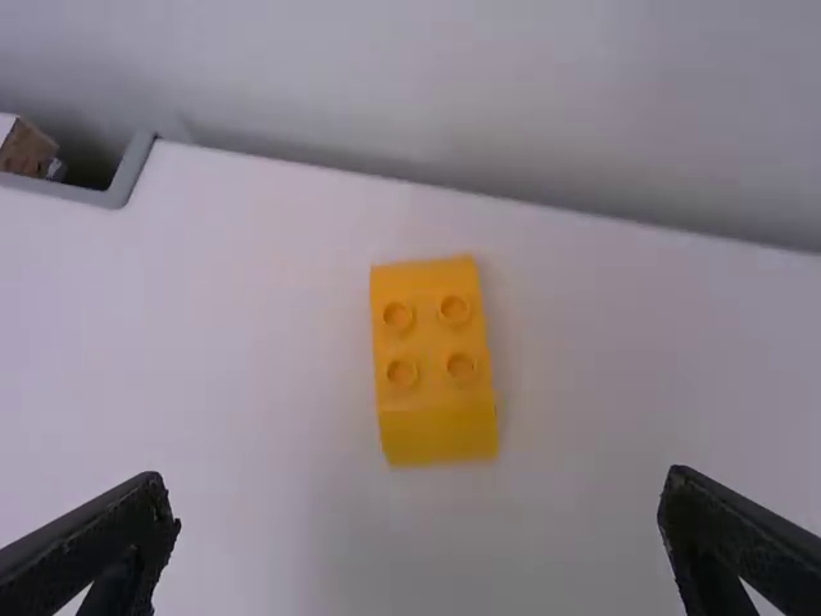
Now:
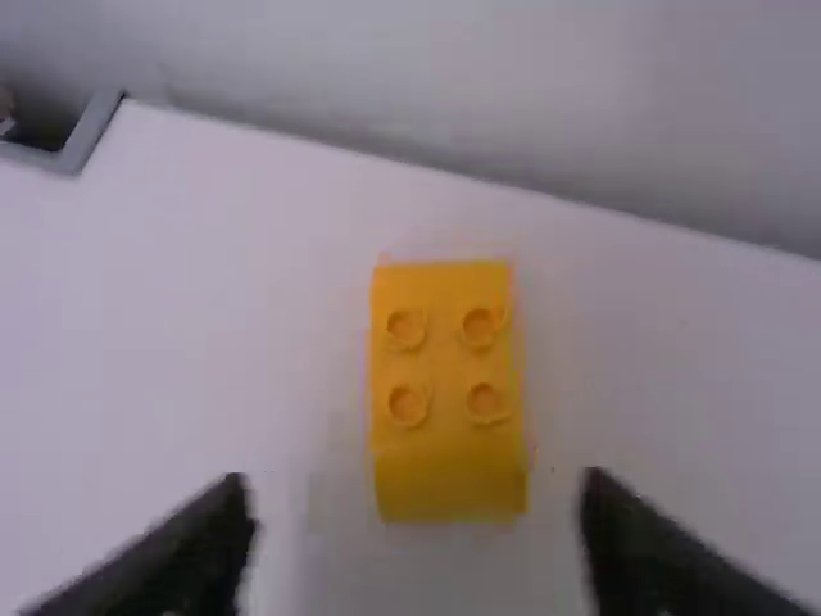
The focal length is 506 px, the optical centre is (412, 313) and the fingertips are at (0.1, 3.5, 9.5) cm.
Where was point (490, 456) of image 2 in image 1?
[468, 407]
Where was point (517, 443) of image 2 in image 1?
[490, 397]
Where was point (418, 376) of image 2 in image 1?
[409, 351]
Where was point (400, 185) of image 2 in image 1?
[389, 200]
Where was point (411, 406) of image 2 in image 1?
[405, 374]
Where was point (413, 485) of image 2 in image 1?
[410, 434]
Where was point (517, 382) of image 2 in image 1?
[488, 350]
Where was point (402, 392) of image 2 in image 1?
[397, 364]
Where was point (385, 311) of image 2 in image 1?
[381, 302]
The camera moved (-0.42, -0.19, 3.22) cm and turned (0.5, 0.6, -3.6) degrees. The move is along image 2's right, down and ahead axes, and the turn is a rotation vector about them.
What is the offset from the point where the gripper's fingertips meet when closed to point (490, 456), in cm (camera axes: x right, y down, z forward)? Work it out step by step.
Same point in image 1: (468, 407)
Lens distortion: small
Corrected for the turn = (468, 407) rotated by (-0.5, -0.6, 3.6) degrees = (457, 415)
Shift in y = 415 - 456 = -41 px
Pixels from centre = 415 - 313 = 102 px
Depth = (focal length * move down - pixels from centre * move ahead) / shift = (506 * (-0.19) - 102 * 3.22) / (-41) = (-96.14 - 328.44) / (-41) = -424.58 / (-41) = 10.4 cm
Right of the camera = (x - centre x) * depth / focal length = (490 - 412) * 10.4 / 506 = 1.6 cm
Down from the camera = (y - centre y) * depth / focal length = (456 - 313) * 10.4 / 506 = 2.9 cm
Offset = (right, down, depth) - fingertips = (1.6, 2.9, 10.4) - (0.1, 3.5, 9.5) = (1.5, -0.6, 0.9) cm
If I closed now, would that point be between the fingertips? maybe
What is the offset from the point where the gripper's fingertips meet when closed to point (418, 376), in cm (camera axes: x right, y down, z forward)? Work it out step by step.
Same point in image 1: (409, 351)
Lens distortion: small
Corrected for the turn = (409, 351) rotated by (-0.5, -0.6, 3.6) degrees = (401, 355)
Shift in y = 355 - 376 = -21 px
Pixels from centre = 355 - 313 = 42 px
Depth = (focal length * move down - pixels from centre * move ahead) / shift = (506 * (-0.19) - 42 * 3.22) / (-21) = (-96.14 - 135.24) / (-21) = -231.38 / (-21) = 11.0 cm
Right of the camera = (x - centre x) * depth / focal length = (418 - 412) * 11.0 / 506 = 0.1 cm
Down from the camera = (y - centre y) * depth / focal length = (376 - 313) * 11.0 / 506 = 1.4 cm
Offset = (right, down, depth) - fingertips = (0.1, 1.4, 11.0) - (0.1, 3.5, 9.5) = (0.0, -2.1, 1.5) cm
If I closed now, would that point be between the fingertips? no
